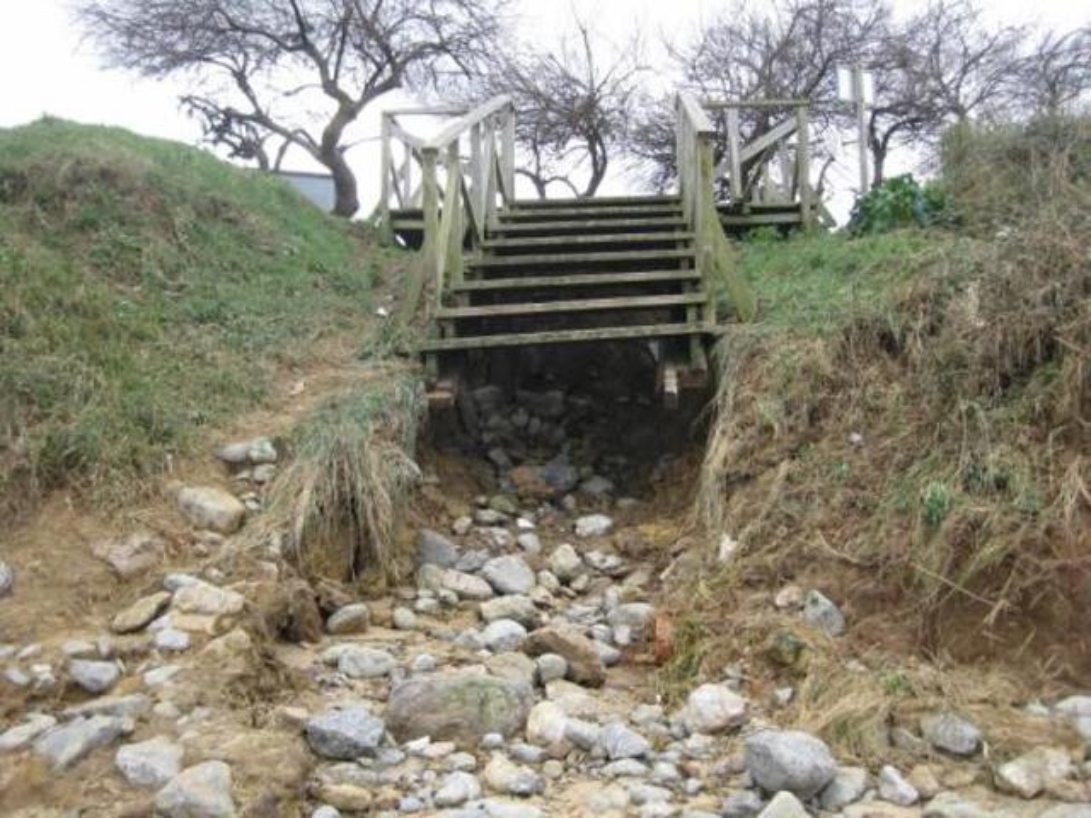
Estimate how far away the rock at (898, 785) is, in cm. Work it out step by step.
Endpoints: (880, 768), (915, 804)
Real span ~ 13.4 cm
Span in pixels = sqrt((915 - 880)**2 + (804 - 768)**2) = 50 px
Focal length ~ 970 px
Distance = focal length * real span / span in pixels = 970 * 13.4 / 50 = 260.0 cm
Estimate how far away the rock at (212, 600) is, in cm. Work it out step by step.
Endpoints: (171, 595), (244, 602)
Real span ~ 25.7 cm
Span in pixels = sqrt((244 - 171)**2 + (602 - 595)**2) = 73 px
Distance = focal length * real span / span in pixels = 970 * 25.7 / 73 = 341.5 cm
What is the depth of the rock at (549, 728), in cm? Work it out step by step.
Endpoints: (552, 702), (552, 755)
Real span ~ 16.6 cm
Span in pixels = 755 - 702 = 53 px
Distance = focal length * real span / span in pixels = 970 * 16.6 / 53 = 303.8 cm
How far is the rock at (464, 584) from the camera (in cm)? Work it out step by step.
Endpoints: (442, 579), (493, 592)
Real span ~ 22.9 cm
Span in pixels = sqrt((493 - 442)**2 + (592 - 579)**2) = 53 px
Distance = focal length * real span / span in pixels = 970 * 22.9 / 53 = 419.1 cm
